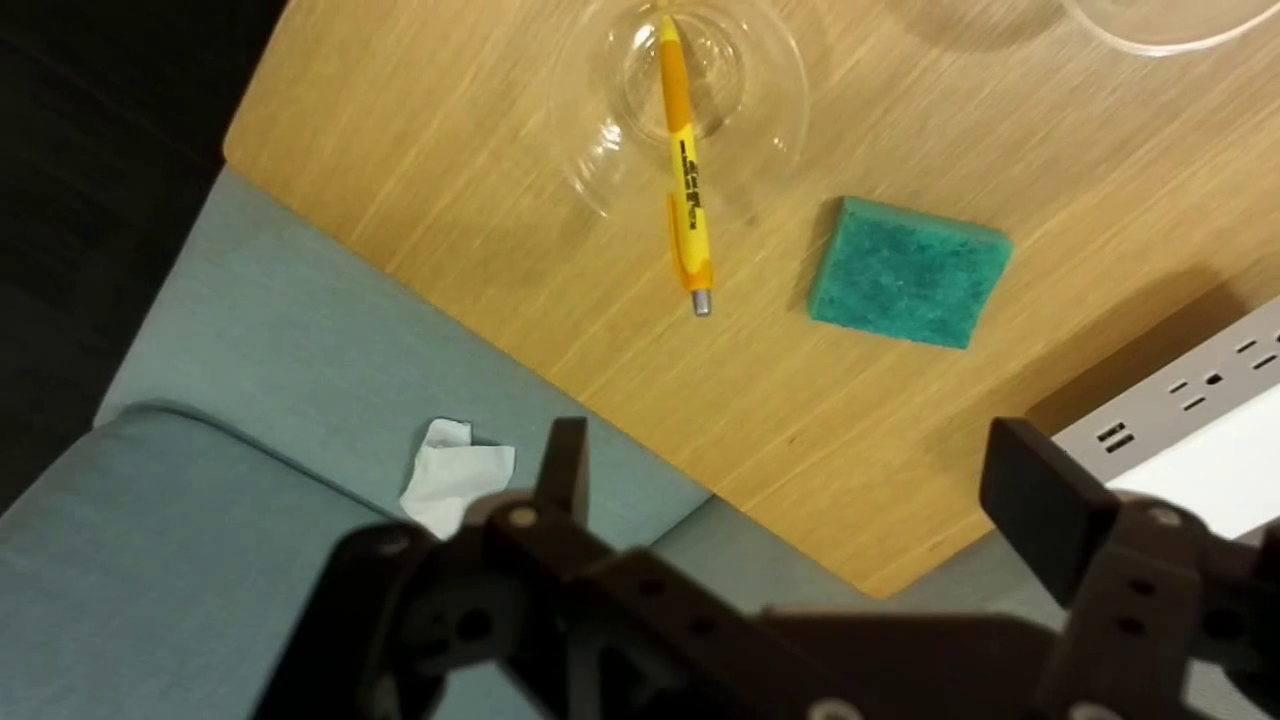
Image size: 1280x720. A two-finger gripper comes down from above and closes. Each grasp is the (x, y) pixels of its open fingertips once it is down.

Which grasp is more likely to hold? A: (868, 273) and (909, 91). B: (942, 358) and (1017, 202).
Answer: B

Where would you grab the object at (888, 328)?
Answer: [[872, 339], [933, 192]]

